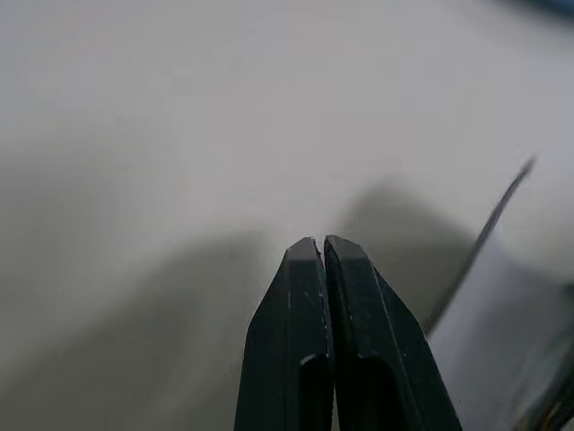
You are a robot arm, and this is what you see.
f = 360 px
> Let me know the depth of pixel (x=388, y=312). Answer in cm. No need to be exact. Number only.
7
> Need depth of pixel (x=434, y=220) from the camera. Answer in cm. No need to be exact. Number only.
14
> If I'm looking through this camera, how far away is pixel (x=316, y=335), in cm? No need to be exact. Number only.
6
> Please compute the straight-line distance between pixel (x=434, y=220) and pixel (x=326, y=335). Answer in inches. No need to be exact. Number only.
4
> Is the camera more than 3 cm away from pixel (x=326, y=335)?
Yep.
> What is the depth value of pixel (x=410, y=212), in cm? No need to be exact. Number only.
14
